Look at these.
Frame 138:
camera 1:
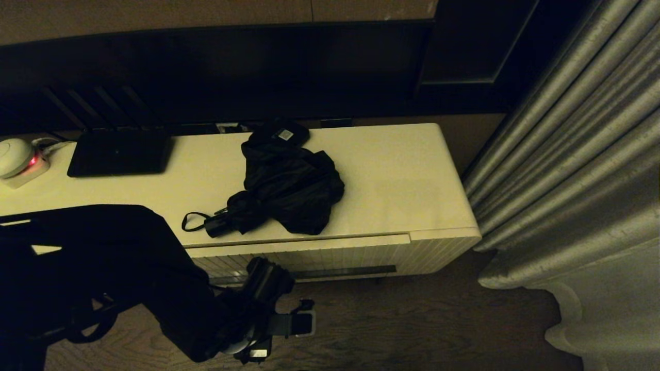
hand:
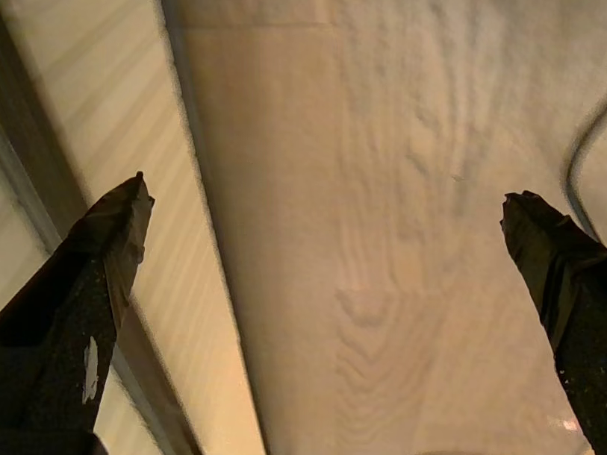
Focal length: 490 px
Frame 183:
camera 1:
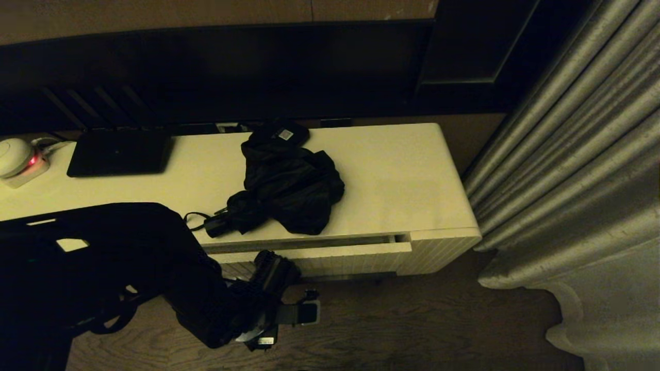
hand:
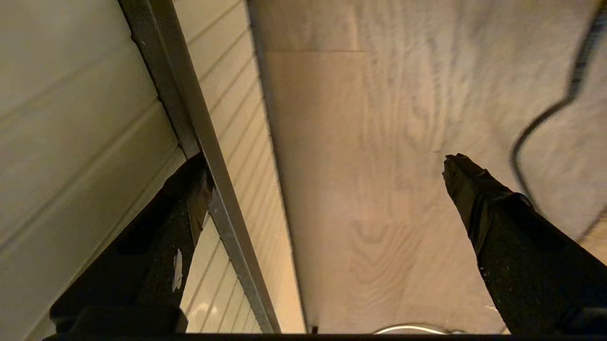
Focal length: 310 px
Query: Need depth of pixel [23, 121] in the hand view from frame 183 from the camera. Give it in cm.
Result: 9.4cm
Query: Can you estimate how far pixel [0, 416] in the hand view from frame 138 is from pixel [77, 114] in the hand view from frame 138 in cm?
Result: 15.0cm
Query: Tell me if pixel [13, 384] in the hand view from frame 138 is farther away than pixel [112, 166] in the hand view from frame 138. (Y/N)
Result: N
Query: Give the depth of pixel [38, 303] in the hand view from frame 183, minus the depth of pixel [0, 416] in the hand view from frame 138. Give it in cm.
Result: 4.3cm
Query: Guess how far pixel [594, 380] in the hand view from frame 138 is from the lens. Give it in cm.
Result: 9.1cm
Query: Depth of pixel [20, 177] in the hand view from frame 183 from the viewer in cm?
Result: 9.5cm
